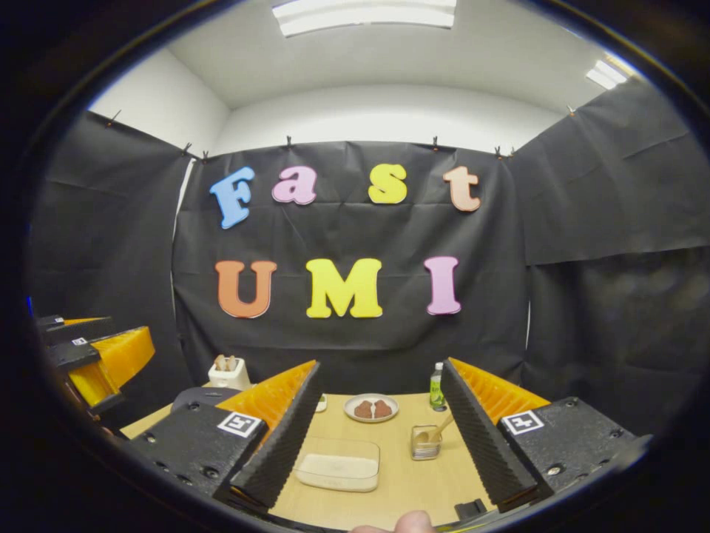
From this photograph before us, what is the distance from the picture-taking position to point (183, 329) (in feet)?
2.998

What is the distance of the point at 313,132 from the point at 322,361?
147.8 cm

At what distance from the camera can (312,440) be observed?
0.533 metres

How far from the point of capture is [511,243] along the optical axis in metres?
1.022

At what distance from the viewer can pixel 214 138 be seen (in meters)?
1.450

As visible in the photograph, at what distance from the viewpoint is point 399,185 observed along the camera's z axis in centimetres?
111.2

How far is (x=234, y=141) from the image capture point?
140.9 cm

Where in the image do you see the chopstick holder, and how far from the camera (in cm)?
(427, 441), 43.7 cm

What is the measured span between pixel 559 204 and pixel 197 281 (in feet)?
5.859

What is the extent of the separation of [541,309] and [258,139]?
2.120 meters

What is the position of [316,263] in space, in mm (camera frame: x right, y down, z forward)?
(-180, -18, 1082)

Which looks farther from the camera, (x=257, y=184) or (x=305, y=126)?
(x=305, y=126)

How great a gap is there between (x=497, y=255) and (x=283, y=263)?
105.0 centimetres

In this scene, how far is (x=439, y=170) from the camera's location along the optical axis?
1.130 m

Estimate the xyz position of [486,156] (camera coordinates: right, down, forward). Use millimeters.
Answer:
(780, -776, 1133)

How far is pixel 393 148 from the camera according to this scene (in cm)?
113.7

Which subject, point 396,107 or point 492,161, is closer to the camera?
point 492,161
